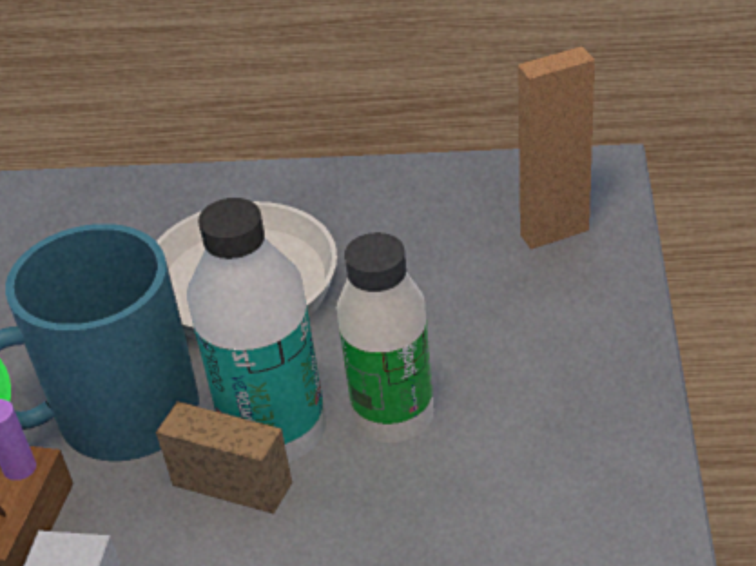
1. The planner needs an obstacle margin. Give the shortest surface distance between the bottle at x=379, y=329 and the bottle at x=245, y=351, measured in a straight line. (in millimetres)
~15 mm
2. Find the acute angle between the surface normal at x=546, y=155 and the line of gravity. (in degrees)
~90°
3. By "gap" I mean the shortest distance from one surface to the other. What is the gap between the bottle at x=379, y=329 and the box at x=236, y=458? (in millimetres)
~49 mm
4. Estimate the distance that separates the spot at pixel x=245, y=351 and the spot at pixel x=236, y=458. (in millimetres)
~56 mm
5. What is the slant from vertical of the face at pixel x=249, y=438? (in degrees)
~90°
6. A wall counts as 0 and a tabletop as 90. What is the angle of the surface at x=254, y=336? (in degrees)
~0°
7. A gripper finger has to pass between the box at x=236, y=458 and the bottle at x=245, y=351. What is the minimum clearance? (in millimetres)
~5 mm
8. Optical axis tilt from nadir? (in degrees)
~49°
